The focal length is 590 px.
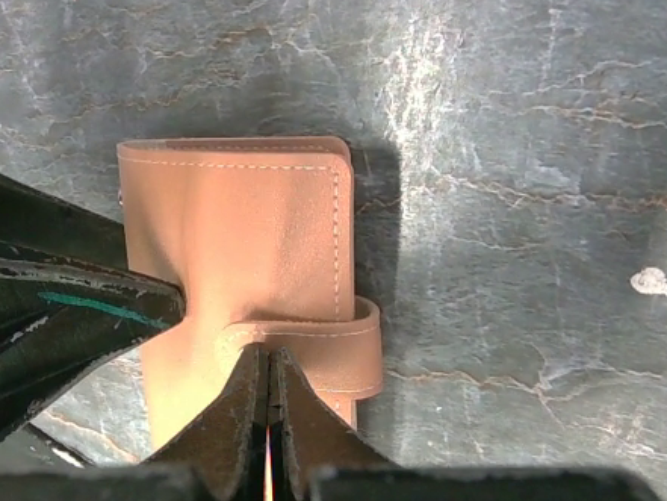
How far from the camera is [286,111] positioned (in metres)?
0.156

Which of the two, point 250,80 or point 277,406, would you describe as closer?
point 277,406

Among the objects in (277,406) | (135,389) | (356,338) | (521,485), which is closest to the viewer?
(521,485)

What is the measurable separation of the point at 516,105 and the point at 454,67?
16 millimetres

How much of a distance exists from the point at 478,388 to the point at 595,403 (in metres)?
0.027

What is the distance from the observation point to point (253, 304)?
0.508 ft

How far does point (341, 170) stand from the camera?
0.137 meters

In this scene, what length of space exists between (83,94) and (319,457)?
15.3 cm

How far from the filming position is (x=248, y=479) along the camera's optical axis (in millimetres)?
72

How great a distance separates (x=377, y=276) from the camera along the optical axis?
15.8cm

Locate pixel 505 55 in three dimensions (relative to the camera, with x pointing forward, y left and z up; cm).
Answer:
(13.1, -3.6, 4.1)

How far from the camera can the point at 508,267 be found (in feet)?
0.467

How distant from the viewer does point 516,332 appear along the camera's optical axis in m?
0.146

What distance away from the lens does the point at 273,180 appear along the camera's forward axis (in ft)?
0.467

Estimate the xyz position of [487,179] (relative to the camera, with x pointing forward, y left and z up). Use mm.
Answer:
(139, -35, 16)

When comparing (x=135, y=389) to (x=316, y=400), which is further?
(x=135, y=389)

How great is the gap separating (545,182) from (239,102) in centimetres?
8.0

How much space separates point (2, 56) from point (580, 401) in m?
0.207

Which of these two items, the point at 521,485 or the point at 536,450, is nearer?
the point at 521,485

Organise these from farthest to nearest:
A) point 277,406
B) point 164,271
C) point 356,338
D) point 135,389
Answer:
1. point 135,389
2. point 164,271
3. point 356,338
4. point 277,406

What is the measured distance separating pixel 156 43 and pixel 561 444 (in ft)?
0.499

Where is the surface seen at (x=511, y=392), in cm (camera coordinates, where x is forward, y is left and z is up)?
(15.0, -4.4, -3.6)

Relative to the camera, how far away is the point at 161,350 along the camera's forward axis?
0.179 meters
